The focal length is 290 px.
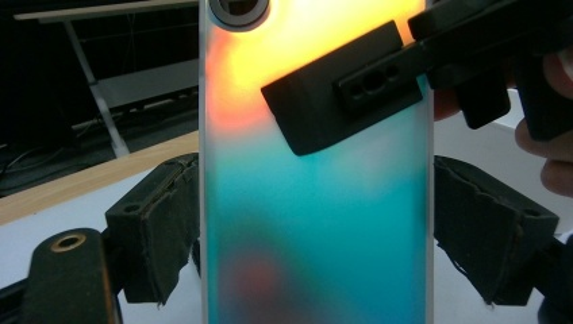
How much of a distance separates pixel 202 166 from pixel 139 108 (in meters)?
2.191

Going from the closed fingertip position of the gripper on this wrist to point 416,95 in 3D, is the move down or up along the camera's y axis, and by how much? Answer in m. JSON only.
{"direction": "up", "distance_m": 0.028}

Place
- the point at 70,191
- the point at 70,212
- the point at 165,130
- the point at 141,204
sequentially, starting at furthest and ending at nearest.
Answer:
the point at 165,130 > the point at 70,191 > the point at 70,212 > the point at 141,204

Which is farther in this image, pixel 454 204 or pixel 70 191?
pixel 70 191

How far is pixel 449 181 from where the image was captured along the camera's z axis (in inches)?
3.30

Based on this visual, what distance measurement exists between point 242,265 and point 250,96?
47 millimetres

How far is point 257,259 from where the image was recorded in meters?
0.080

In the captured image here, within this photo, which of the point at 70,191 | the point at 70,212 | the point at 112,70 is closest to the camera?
the point at 70,212

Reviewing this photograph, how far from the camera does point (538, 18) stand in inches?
2.38

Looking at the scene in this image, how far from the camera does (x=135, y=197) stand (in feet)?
0.237

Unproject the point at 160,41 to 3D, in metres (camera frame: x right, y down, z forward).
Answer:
(-0.697, -0.670, 1.610)

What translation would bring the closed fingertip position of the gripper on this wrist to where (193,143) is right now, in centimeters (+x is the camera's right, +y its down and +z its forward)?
(-16.1, -3.8, 36.8)

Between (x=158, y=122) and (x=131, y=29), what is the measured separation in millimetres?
598

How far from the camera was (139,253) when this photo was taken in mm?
68

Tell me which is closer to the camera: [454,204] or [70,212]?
[454,204]

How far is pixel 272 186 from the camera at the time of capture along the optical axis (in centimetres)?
8.3

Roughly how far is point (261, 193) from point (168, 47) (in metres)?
1.826

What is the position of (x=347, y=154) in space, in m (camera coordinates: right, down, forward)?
(0.017, -0.002, 0.081)

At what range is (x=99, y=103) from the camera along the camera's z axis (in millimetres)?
1444

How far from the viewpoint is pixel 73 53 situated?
1.347 meters

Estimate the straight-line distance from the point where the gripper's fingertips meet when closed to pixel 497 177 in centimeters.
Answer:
26.4

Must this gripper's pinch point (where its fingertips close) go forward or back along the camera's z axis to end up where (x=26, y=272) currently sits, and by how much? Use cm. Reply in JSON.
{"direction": "forward", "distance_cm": 15.1}

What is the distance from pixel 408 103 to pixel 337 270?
2.09 inches

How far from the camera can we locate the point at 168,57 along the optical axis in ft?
5.510

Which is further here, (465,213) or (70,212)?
(70,212)

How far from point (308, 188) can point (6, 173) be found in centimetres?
202.0

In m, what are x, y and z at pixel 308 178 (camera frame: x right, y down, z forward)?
(0.006, 0.005, 0.082)
